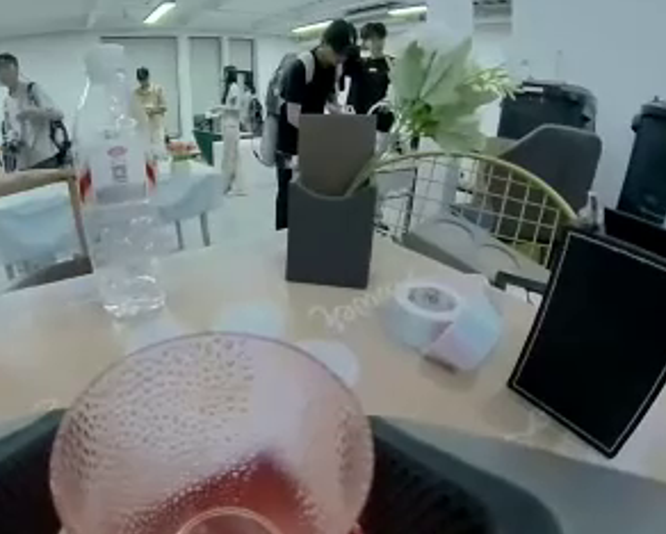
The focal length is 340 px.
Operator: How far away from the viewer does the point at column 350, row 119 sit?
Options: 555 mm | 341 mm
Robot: 341 mm
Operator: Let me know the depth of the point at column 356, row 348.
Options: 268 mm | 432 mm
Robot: 268 mm
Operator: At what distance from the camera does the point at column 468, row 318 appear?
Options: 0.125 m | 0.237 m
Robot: 0.237 m
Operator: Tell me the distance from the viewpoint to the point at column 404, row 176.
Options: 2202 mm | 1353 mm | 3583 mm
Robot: 2202 mm
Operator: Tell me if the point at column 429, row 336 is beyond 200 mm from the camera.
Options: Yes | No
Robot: Yes
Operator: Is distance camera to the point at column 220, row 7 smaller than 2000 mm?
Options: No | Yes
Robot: No
